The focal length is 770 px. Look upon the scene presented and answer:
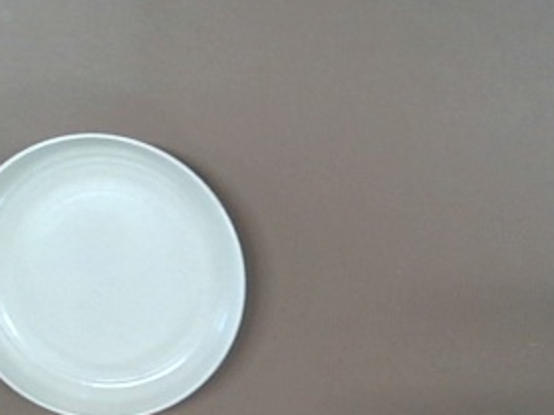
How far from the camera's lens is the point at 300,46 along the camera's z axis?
52.1 cm

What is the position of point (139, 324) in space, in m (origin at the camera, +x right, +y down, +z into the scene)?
(-0.098, 0.083, 0.537)

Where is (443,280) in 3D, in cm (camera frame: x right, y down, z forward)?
(11.5, 5.2, 54.0)

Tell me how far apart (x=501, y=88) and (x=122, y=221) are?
26.8 centimetres

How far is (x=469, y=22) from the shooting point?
520mm

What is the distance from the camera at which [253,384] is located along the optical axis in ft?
1.797

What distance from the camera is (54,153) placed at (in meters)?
0.512

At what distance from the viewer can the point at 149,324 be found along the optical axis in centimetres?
53.7

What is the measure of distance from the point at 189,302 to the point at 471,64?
24.6 centimetres

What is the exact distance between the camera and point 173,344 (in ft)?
1.764

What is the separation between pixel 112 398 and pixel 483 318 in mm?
270

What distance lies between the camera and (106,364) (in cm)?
54.0

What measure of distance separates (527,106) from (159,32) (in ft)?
0.810

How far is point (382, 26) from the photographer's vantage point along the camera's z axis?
520 millimetres

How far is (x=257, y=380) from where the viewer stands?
1.796 feet

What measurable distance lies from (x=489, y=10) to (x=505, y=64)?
0.117 feet

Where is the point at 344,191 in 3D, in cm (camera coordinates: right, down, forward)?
(4.5, -1.0, 53.2)

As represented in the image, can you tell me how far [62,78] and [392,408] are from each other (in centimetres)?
32.6
